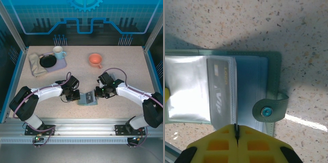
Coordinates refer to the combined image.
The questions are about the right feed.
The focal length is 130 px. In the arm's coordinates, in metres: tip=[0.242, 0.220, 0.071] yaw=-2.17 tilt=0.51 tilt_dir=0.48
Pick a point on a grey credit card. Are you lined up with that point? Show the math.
Grey credit card: pixel (218, 91)
Going straight down, the gripper lands at: (256, 110)
Error right in the image ≈ -0.045 m
Error up in the image ≈ 0.012 m
Image right, in the arm's axes = (cos(yaw), sin(yaw)) = (cos(-2.17), sin(-2.17)) = (-0.564, -0.826)
Image up, in the arm's axes = (-sin(yaw), cos(yaw)) = (0.826, -0.564)
Move = error right × image right + error up × image up = -0.045 × (-0.564, -0.826) + 0.012 × (0.826, -0.564) = (0.035, 0.030) m
Target = tip + move = (0.242, 0.220) + (0.035, 0.030) = (0.277, 0.250) m
Length of the move = √(0.035² + 0.030²) = 0.046 m
Lined up (within 0.02 m)? 0.046 ≥ 0.02, so no
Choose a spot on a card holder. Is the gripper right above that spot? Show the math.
Card holder: pixel (273, 68)
Going straight down, the gripper lands at: (256, 110)
Error right in the image ≈ 0.009 m
Error up in the image ≈ 0.038 m
Image right, in the arm's axes = (cos(yaw), sin(yaw)) = (cos(-2.17), sin(-2.17)) = (-0.564, -0.826)
Image up, in the arm's axes = (-sin(yaw), cos(yaw)) = (0.826, -0.564)
Move = error right × image right + error up × image up = 0.009 × (-0.564, -0.826) + 0.038 × (0.826, -0.564) = (0.026, -0.029) m
Target = tip + move = (0.242, 0.220) + (0.026, -0.029) = (0.268, 0.191) m
Length of the move = √(0.026² + (-0.029)²) = 0.039 m
Lined up (within 0.02 m)? 0.039 ≥ 0.02, so no
